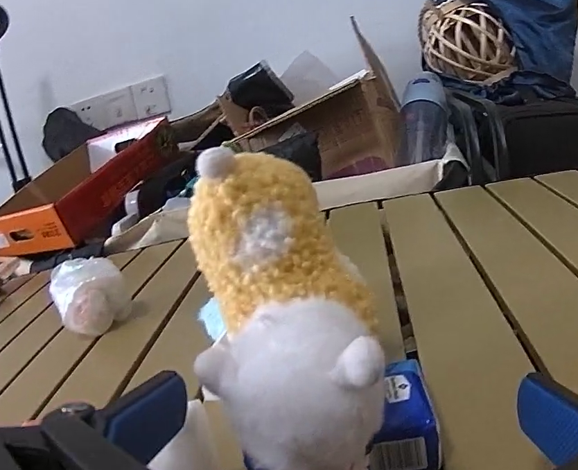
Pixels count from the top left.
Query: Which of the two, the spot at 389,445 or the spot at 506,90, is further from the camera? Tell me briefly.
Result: The spot at 506,90 is further.
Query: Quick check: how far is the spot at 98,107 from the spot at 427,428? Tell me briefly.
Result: Around 47.2 inches, point to point.
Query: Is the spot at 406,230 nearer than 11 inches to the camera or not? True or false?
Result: false
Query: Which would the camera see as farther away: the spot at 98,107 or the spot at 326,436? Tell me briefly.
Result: The spot at 98,107, I'd say.
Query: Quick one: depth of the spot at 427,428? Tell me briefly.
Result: Estimated at 6.9 inches.
